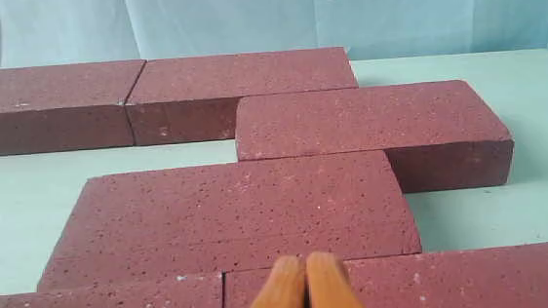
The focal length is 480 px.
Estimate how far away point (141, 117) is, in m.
0.495
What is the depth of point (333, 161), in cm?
38.4
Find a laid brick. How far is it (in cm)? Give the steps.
Position in the image: (443, 139)
Edge pixels: (236, 151), (507, 130)
Size in the image = √((507 - 236)² + (151 - 130)²) = 272 px
Real size ≈ 23.1 cm
Distance = focal length · real size / size in the image = 480 · 23.1 / 272 = 40.8 cm
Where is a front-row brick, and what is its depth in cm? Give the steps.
Position in the image: (228, 216)
Edge pixels: (62, 234), (405, 199)
Size in the image = √((405 - 62)² + (234 - 199)²) = 345 px
Real size ≈ 23.6 cm
Distance = focal length · real size / size in the image = 480 · 23.6 / 345 = 32.8 cm
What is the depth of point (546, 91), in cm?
57.8
